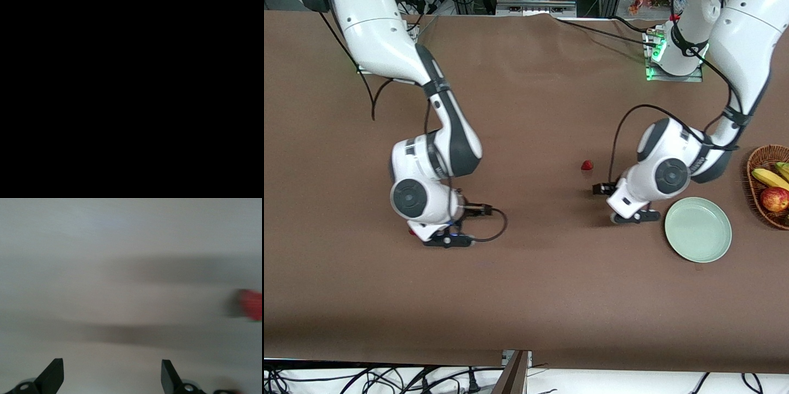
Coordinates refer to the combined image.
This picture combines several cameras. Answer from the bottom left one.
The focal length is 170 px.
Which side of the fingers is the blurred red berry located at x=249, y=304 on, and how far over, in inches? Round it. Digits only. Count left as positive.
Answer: -6
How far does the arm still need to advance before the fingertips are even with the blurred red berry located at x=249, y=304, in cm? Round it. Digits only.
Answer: 3
